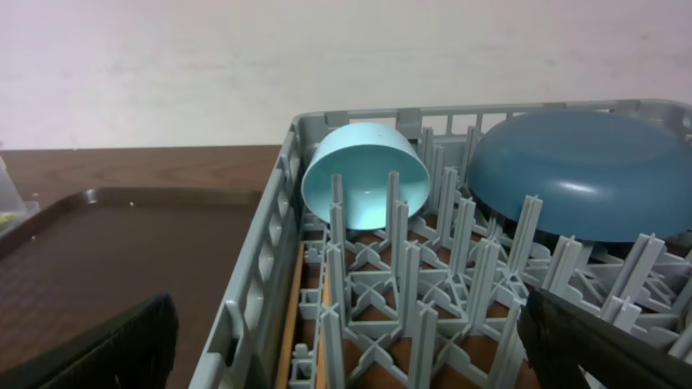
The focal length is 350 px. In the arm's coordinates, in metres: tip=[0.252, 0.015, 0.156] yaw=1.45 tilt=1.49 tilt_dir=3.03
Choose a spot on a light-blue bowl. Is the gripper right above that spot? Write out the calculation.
Light-blue bowl: pixel (362, 172)
Going straight down, the gripper lands: below the picture
Offset right in the picture ≈ 0.012 m
Offset up in the picture ≈ 0.255 m
Picture right, in the arm's axes = (cos(yaw), sin(yaw)) = (cos(1.45), sin(1.45)) = (0.121, 0.993)
Picture up, in the arm's axes = (-sin(yaw), cos(yaw)) = (-0.993, 0.121)
Move = offset right · picture right + offset up · picture up = 0.012 · (0.121, 0.993) + 0.255 · (-0.993, 0.121) = (-0.252, 0.043) m
New position = tip + move = (0.252, 0.015) + (-0.252, 0.043) = (0.000, 0.058) m
Length of the move = √((-0.252)² + 0.043²) = 0.256 m
Lined up (within 0.02 m)? 0.256 ≥ 0.02, so no
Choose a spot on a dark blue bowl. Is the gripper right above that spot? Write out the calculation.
Dark blue bowl: pixel (585, 172)
Going straight down, the gripper lands: below the picture
Offset right in the picture ≈ 0.191 m
Offset up in the picture ≈ 0.191 m
Picture right, in the arm's axes = (cos(yaw), sin(yaw)) = (cos(1.45), sin(1.45)) = (0.121, 0.993)
Picture up, in the arm's axes = (-sin(yaw), cos(yaw)) = (-0.993, 0.121)
Move = offset right · picture right + offset up · picture up = 0.191 · (0.121, 0.993) + 0.191 · (-0.993, 0.121) = (-0.167, 0.213) m
New position = tip + move = (0.252, 0.015) + (-0.167, 0.213) = (0.085, 0.228) m
Length of the move = √((-0.167)² + 0.213²) = 0.271 m
Lined up (within 0.02 m)? 0.271 ≥ 0.02, so no
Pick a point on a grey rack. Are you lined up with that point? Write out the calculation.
Grey rack: pixel (270, 269)
Going straight down, the gripper lands: below the picture
Offset right in the picture ≈ -0.061 m
Offset up in the picture ≈ 0.131 m
Picture right, in the arm's axes = (cos(yaw), sin(yaw)) = (cos(1.45), sin(1.45)) = (0.121, 0.993)
Picture up, in the arm's axes = (-sin(yaw), cos(yaw)) = (-0.993, 0.121)
Move = offset right · picture right + offset up · picture up = -0.061 · (0.121, 0.993) + 0.131 · (-0.993, 0.121) = (-0.137, -0.045) m
New position = tip + move = (0.252, 0.015) + (-0.137, -0.045) = (0.115, -0.030) m
Length of the move = √((-0.137)² + (-0.045)²) = 0.144 m
Lined up (within 0.02 m)? 0.144 ≥ 0.02, so no
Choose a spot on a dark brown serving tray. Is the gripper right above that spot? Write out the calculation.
Dark brown serving tray: pixel (119, 249)
Going straight down, the gripper lands: below the picture
Offset right in the picture ≈ -0.259 m
Offset up in the picture ≈ 0.235 m
Picture right, in the arm's axes = (cos(yaw), sin(yaw)) = (cos(1.45), sin(1.45)) = (0.121, 0.993)
Picture up, in the arm's axes = (-sin(yaw), cos(yaw)) = (-0.993, 0.121)
Move = offset right · picture right + offset up · picture up = -0.259 · (0.121, 0.993) + 0.235 · (-0.993, 0.121) = (-0.265, -0.229) m
New position = tip + move = (0.252, 0.015) + (-0.265, -0.229) = (-0.013, -0.214) m
Length of the move = √((-0.265)² + (-0.229)²) = 0.350 m
Lined up (within 0.02 m)? 0.350 ≥ 0.02, so no
